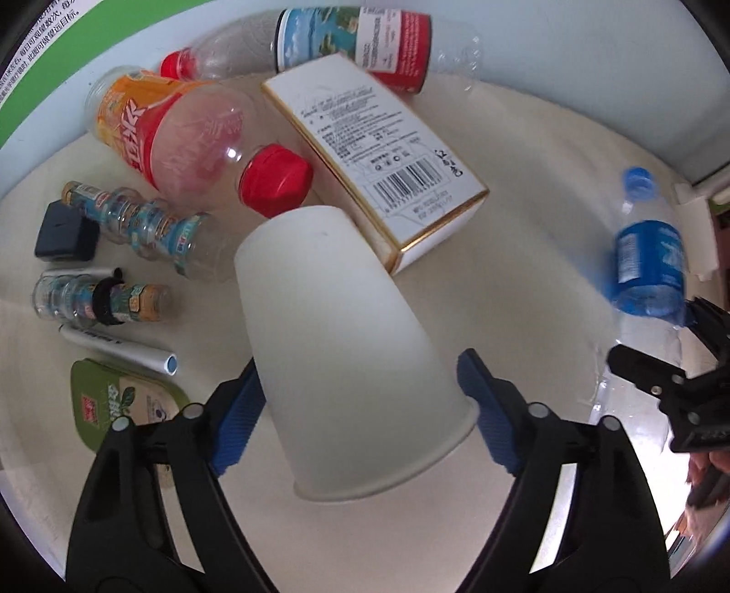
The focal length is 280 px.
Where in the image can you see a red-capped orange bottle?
[183,137]

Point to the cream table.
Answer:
[524, 256]

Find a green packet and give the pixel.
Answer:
(119,406)

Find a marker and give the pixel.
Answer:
(119, 350)

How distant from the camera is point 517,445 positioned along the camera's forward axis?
0.200 feet

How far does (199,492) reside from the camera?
45 millimetres

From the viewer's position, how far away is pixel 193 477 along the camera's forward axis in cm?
4.8

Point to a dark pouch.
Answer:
(64, 237)

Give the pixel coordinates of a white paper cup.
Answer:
[346,346]

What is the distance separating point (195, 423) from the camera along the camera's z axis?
0.218ft
